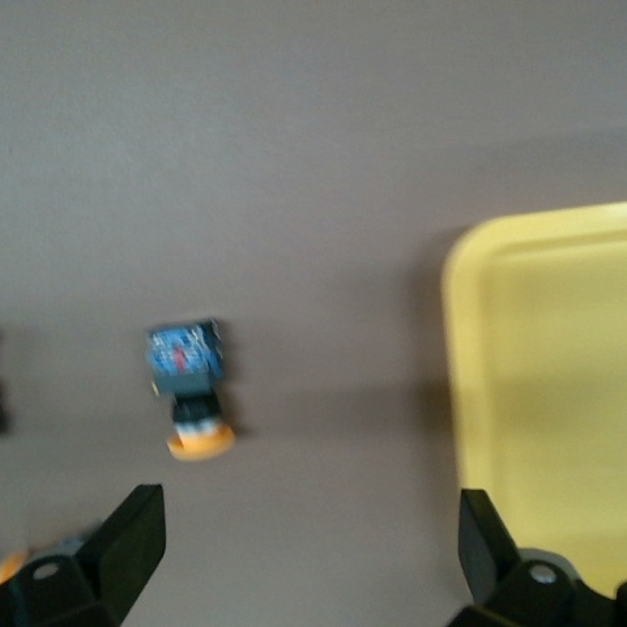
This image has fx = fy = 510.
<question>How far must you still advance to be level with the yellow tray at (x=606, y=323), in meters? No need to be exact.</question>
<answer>0.14</answer>
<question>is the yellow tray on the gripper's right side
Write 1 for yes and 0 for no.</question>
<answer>1</answer>
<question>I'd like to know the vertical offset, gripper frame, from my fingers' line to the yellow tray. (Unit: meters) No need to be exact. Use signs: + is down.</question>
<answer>-0.04</answer>
